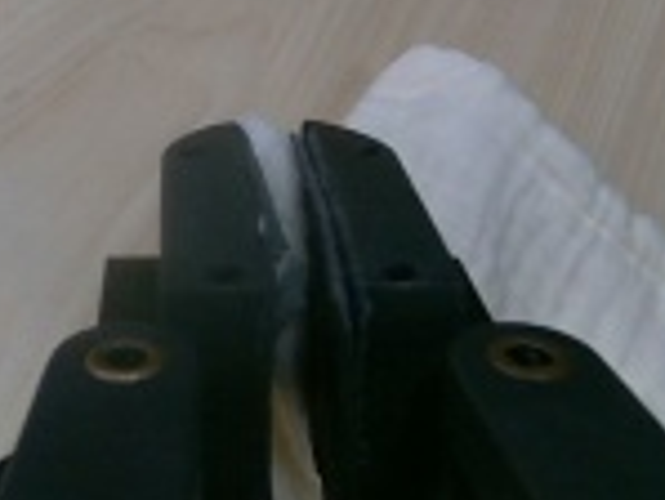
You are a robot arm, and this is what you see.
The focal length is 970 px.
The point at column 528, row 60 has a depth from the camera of 11 in.
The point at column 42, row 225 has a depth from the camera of 8 in.
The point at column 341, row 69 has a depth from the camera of 10 in.
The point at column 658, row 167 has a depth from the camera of 11 in.
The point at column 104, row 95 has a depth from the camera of 8 in.
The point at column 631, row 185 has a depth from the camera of 11 in.
